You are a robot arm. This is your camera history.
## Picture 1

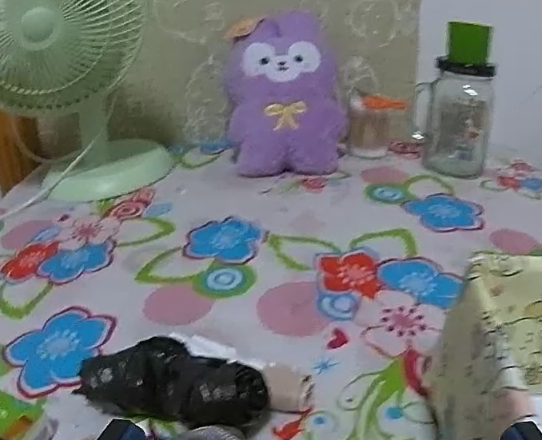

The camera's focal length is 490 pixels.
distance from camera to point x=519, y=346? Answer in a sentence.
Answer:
The z-distance from the camera to point x=519, y=346 is 22 centimetres.
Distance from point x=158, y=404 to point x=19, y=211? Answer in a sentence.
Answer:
The actual distance between point x=19, y=211 and point x=158, y=404 is close to 39 centimetres.
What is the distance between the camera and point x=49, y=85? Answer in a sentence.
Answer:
Point x=49, y=85 appears at a camera distance of 46 centimetres.
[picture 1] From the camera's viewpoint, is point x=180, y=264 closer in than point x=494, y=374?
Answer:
no
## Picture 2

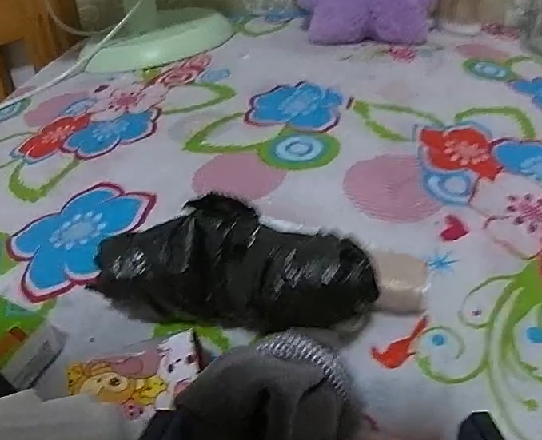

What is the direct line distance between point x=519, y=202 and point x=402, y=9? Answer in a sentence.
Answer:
The Euclidean distance from point x=519, y=202 to point x=402, y=9 measures 28 centimetres.
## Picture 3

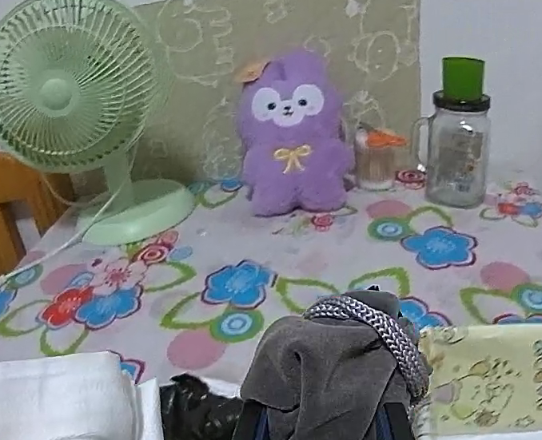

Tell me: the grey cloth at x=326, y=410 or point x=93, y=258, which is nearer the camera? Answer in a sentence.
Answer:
Of point x=93, y=258 and the grey cloth at x=326, y=410, the one nearer the lens is the grey cloth at x=326, y=410.
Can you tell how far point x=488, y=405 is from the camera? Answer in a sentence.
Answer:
Point x=488, y=405 lies at roughly 26 centimetres from the camera.
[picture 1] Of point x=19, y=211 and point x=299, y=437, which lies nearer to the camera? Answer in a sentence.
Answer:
Between point x=19, y=211 and point x=299, y=437, the one that comes first in depth is point x=299, y=437.
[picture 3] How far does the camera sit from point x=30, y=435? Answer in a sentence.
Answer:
Point x=30, y=435 sits 12 centimetres from the camera.
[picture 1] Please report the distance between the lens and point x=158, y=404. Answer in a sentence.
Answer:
From the look of it, point x=158, y=404 is 25 centimetres from the camera.
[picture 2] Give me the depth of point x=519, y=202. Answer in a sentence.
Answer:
Point x=519, y=202 lies at roughly 24 centimetres from the camera.
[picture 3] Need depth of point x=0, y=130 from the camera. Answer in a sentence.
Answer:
The distance from the camera to point x=0, y=130 is 52 centimetres.
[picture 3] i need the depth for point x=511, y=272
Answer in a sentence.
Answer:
Looking through the camera, point x=511, y=272 is about 46 centimetres away.
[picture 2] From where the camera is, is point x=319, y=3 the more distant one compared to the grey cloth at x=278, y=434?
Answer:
yes
